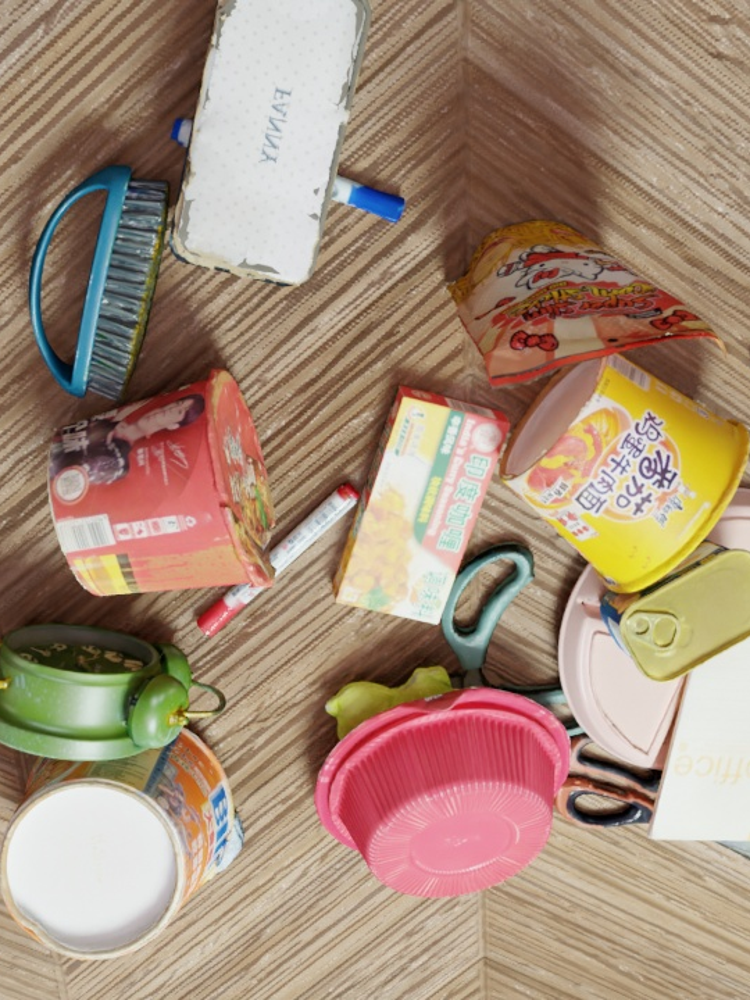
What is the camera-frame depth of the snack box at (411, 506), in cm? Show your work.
Opposite edges: (456, 400), (384, 614)
Physical size across the view ~ 15.3 cm
Size in the image = sqrt((456 - 384)**2 + (614 - 400)**2) = 226 px
Focal length ~ 1270 px
Depth = focal length * physical size / size in the image = 1270 * 15.3 / 226 = 86.0 cm
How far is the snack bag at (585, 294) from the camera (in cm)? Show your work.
Opposite edges: (484, 366), (709, 325)
Physical size across the view ~ 13.2 cm
Size in the image = sqrt((709 - 484)**2 + (366 - 325)**2) = 229 px
Depth = focal length * physical size / size in the image = 1270 * 13.2 / 229 = 73.2 cm
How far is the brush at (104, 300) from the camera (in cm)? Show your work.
Opposite edges: (119, 165), (74, 396)
Physical size across the view ~ 14.1 cm
Size in the image = sqrt((119 - 74)**2 + (396 - 165)**2) = 235 px
Depth = focal length * physical size / size in the image = 1270 * 14.1 / 235 = 76.2 cm
